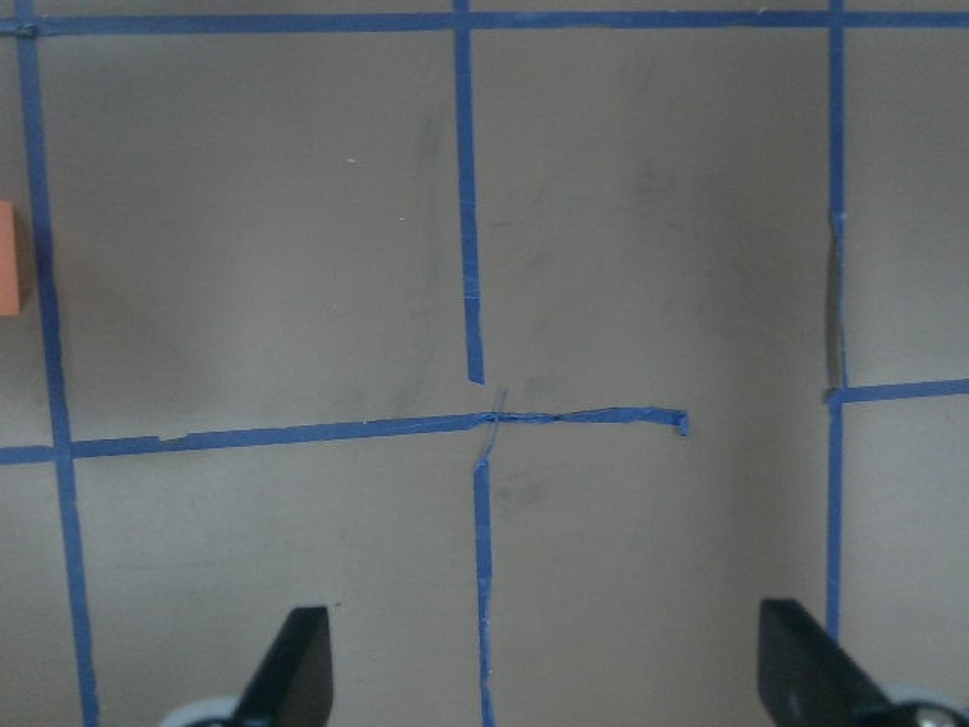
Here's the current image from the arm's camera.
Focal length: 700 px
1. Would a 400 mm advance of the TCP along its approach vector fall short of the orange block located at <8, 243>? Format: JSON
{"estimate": false}
